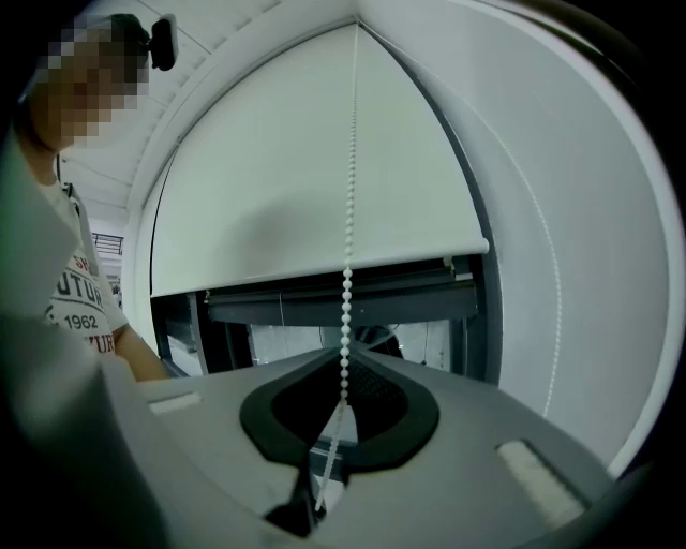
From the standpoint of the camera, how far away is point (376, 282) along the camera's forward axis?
31.2 centimetres

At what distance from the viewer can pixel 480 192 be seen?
0.736ft

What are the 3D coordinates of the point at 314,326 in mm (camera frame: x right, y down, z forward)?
(-77, 128, 364)

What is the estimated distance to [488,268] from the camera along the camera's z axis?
22.2cm

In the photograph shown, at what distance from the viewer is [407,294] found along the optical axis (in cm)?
30.2

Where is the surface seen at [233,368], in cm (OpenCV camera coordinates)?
(-49.5, 41.8, 55.3)

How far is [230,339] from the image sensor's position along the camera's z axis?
0.572 meters

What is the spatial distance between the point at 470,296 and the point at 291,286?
0.385m

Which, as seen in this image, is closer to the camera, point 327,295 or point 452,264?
point 452,264

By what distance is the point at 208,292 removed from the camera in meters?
0.492

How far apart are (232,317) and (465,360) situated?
2.270ft

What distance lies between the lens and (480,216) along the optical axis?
22.7 centimetres

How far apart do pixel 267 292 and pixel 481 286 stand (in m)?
0.476

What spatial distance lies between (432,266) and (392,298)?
9.8 cm

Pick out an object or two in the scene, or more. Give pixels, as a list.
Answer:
- window (322, 327)
- bead chain (347, 290)

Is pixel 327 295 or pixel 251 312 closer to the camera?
pixel 327 295

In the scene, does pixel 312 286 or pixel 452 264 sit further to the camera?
pixel 312 286

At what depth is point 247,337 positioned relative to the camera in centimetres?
63.7
